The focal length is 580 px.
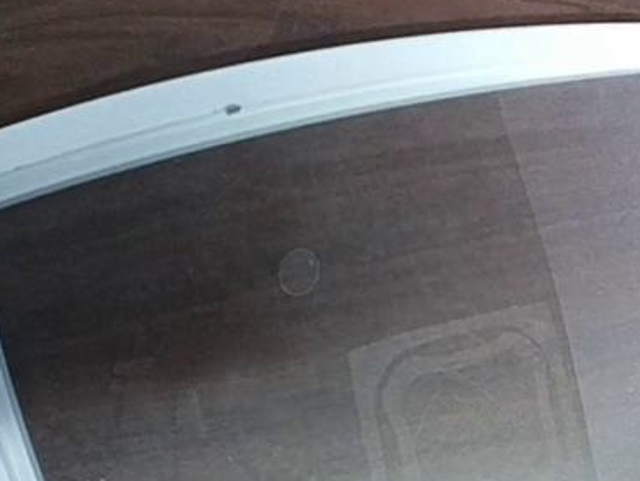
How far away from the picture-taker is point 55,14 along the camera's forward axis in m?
0.187

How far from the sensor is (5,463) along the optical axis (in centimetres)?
14.8

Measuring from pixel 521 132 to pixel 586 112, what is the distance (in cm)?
4.0

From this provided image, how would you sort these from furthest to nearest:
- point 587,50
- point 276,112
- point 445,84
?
point 587,50 → point 445,84 → point 276,112

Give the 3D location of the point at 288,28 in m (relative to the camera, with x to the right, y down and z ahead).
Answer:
(-0.012, -0.080, 0.207)

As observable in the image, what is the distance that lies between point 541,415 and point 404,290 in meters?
0.074

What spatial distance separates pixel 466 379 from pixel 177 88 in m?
0.141

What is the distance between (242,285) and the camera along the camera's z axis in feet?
0.610

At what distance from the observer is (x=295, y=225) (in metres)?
0.193

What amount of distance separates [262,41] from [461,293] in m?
0.117

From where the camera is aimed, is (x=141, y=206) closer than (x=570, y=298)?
Yes

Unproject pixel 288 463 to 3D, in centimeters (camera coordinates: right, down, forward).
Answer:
(-1.0, 7.3, 17.8)

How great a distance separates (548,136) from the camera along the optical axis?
0.741 ft

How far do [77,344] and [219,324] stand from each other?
47mm

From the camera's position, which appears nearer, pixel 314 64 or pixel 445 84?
pixel 314 64

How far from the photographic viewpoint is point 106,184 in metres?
0.181

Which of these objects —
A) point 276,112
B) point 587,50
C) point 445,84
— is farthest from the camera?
point 587,50

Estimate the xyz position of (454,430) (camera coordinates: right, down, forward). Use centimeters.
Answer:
(4.8, 6.7, 19.4)

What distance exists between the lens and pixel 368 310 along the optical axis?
19.4 cm

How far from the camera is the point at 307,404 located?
0.183 meters

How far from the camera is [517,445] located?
0.198 m

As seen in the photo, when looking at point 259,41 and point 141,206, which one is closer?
point 141,206
